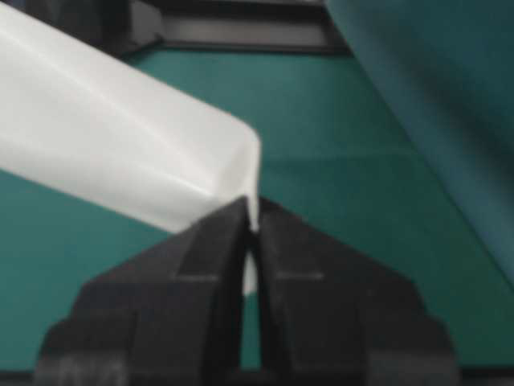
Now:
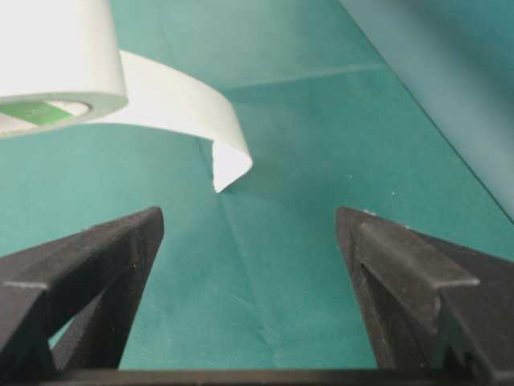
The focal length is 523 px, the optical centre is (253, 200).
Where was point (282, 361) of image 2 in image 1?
out of view
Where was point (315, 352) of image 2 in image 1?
out of view
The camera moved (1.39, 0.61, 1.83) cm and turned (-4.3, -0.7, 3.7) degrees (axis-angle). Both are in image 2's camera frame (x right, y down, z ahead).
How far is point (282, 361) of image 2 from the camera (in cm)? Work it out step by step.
Match in image 1: out of view, so can't triangulate
Depth ≈ 30.1 cm
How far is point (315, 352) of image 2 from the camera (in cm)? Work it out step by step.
Match in image 1: out of view, so can't triangulate
Depth ≈ 30.6 cm
